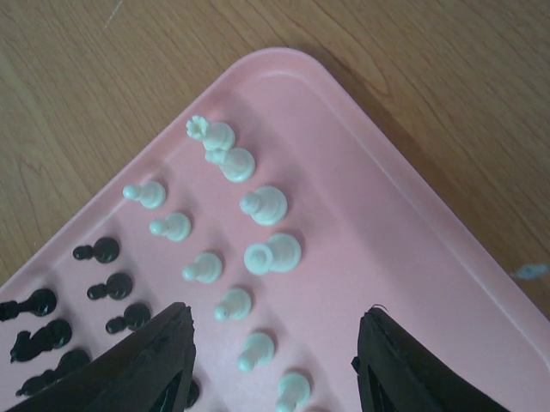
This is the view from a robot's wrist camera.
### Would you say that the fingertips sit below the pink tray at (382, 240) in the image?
Yes.

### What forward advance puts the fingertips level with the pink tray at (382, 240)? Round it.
It's 6 centimeters.

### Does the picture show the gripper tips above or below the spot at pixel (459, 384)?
In the picture, the gripper tips are above the spot at pixel (459, 384).

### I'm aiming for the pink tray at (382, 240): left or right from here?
Pretty sure it's right.

